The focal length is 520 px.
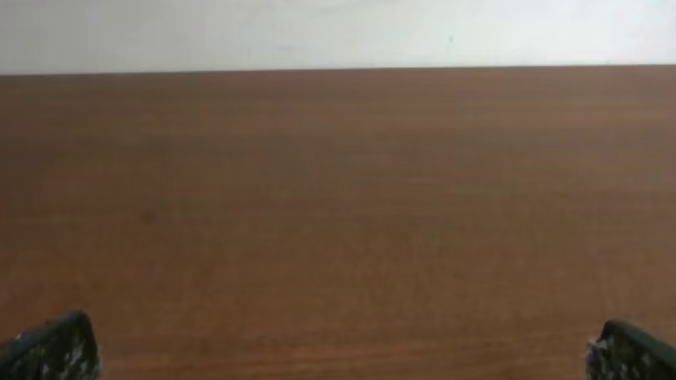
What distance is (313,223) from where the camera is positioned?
38.0 centimetres

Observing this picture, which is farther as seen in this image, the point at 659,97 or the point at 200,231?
the point at 659,97

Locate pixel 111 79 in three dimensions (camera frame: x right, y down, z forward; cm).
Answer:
(-25.6, -12.6, 59.4)

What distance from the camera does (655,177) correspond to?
0.418 metres

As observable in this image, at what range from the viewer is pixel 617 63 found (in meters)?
0.612

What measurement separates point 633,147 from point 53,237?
47.8 centimetres

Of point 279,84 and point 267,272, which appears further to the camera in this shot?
point 279,84

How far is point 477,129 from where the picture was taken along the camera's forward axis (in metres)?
0.487

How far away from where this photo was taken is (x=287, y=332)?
0.302 m

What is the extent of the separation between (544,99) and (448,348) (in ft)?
1.137

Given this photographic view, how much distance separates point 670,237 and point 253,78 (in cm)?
43.5

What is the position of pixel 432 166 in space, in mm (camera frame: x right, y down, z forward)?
(79, -20, 437)

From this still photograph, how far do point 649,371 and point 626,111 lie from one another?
508 millimetres

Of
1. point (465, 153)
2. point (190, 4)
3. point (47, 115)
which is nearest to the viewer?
point (465, 153)

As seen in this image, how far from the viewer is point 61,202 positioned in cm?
40.6

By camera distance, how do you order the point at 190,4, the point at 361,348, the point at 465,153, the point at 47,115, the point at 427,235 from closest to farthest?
the point at 361,348 < the point at 427,235 < the point at 465,153 < the point at 47,115 < the point at 190,4

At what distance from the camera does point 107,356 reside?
0.292m

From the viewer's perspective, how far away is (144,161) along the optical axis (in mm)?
452

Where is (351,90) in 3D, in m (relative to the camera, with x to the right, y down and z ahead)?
(0.015, -0.108, 0.561)

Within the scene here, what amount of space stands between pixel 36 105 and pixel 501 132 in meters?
0.470

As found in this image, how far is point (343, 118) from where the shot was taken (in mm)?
509

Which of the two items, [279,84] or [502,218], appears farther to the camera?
[279,84]

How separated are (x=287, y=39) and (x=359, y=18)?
86 mm
